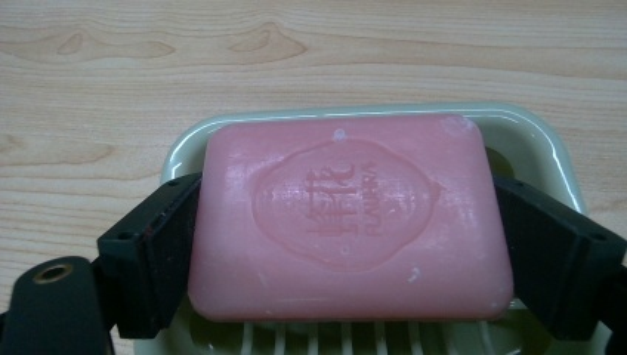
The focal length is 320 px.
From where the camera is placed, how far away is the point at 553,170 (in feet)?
0.296

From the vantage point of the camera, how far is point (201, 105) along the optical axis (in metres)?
0.148

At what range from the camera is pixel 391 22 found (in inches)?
6.18

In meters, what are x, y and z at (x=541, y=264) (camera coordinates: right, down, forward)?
(0.048, 0.018, 0.067)

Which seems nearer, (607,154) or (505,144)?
(505,144)

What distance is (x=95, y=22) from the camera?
0.173 metres

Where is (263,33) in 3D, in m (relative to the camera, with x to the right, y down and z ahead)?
(-0.025, -0.072, 0.161)

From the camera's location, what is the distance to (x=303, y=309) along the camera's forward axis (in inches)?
2.62

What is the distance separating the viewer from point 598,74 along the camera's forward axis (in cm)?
13.8

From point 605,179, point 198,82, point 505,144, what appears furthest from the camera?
point 198,82

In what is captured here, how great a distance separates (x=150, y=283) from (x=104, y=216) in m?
0.087

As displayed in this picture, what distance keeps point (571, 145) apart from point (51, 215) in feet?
0.706

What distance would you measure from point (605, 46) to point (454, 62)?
6.6cm

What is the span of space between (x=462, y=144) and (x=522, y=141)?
1.46 inches

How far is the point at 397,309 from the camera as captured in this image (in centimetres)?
6.5

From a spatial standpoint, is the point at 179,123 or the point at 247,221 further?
the point at 179,123

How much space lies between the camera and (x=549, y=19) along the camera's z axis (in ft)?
0.493
